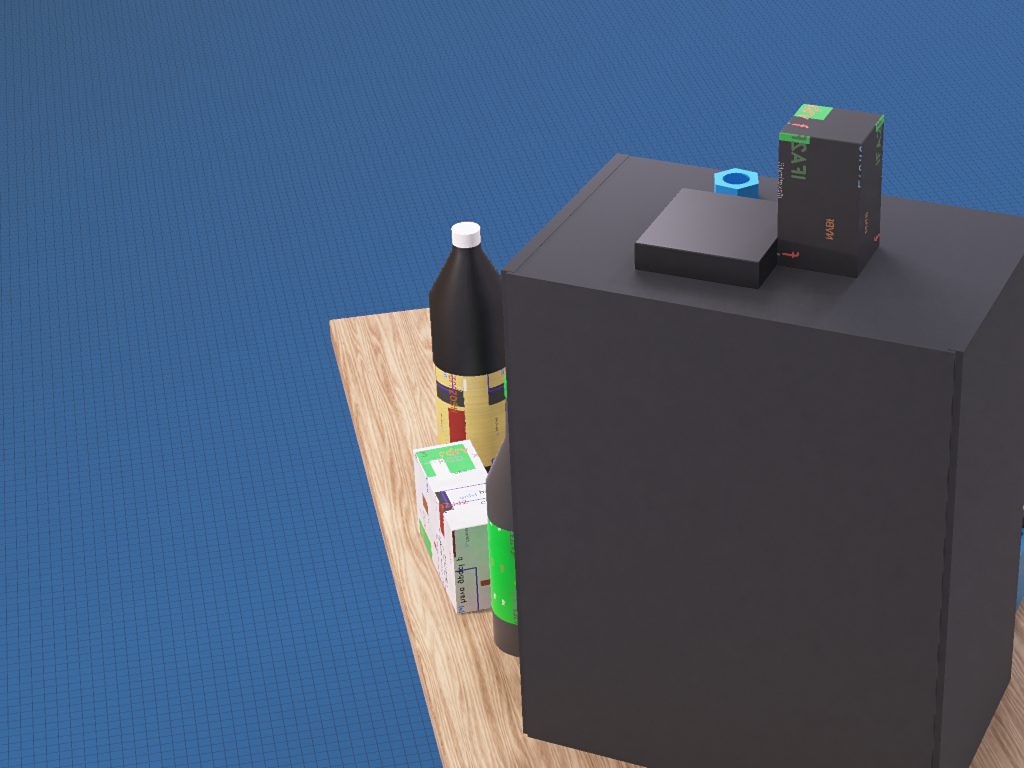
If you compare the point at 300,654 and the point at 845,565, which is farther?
the point at 300,654

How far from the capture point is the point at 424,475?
257.4cm

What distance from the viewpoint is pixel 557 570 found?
2.232m

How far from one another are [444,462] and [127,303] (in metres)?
2.541

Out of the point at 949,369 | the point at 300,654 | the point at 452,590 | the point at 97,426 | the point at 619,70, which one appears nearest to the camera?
the point at 949,369

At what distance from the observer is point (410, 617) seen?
99.46 inches

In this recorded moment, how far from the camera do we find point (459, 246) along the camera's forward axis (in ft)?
8.531

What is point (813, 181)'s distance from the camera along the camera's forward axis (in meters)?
2.039

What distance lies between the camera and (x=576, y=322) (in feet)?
6.864

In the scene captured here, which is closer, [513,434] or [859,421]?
[859,421]

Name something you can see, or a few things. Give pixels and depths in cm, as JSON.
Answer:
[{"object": "box", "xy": [829, 190], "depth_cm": 203.6}]

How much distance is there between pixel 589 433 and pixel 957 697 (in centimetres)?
40.3

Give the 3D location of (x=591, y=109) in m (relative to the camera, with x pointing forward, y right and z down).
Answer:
(5.779, 0.187, -0.646)

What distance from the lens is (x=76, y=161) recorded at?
563.8 cm

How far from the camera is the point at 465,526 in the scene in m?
2.480

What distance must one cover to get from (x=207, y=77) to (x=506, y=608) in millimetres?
3813

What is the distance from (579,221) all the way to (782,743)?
0.505 metres

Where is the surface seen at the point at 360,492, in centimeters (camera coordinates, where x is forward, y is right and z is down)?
(434.8, -26.8, 19.2)
